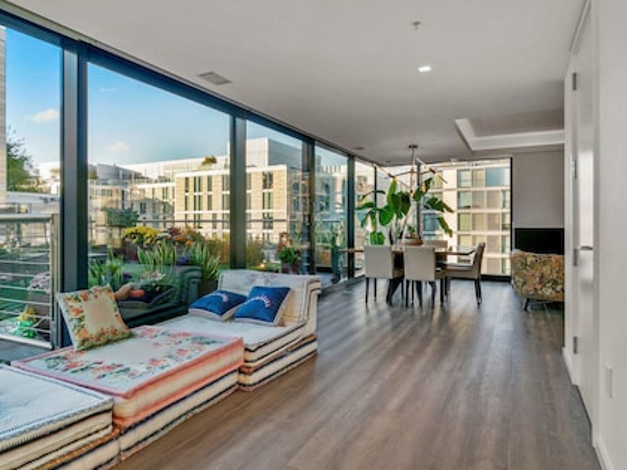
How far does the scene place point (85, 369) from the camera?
8.12 ft

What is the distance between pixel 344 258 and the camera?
801 centimetres

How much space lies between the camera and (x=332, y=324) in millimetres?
4960

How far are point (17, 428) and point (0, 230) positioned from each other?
1.58 metres

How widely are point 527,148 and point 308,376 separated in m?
5.76

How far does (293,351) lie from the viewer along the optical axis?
353cm

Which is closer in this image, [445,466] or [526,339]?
[445,466]

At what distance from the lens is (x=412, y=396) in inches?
115

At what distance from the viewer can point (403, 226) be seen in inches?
285

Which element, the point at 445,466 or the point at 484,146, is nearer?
the point at 445,466

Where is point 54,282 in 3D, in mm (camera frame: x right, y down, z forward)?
(-1868, 342, 3074)

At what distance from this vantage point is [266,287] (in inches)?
150

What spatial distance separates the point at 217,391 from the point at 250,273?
1.41 m

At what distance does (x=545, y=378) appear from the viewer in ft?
10.6

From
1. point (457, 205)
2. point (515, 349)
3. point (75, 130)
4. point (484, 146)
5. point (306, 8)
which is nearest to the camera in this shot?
point (306, 8)

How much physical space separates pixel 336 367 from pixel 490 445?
1.44m

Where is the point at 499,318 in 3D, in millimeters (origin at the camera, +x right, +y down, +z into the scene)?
(2277, 1018, 5179)

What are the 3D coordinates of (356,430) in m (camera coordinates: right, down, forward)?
(0.25, 1.13, 2.46)

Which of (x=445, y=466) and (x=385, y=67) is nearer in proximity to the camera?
(x=445, y=466)

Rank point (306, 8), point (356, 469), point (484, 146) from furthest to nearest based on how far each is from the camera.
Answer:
point (484, 146) → point (306, 8) → point (356, 469)

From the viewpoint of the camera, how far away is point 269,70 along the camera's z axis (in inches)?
142

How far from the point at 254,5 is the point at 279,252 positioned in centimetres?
370

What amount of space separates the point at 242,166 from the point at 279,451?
335 centimetres
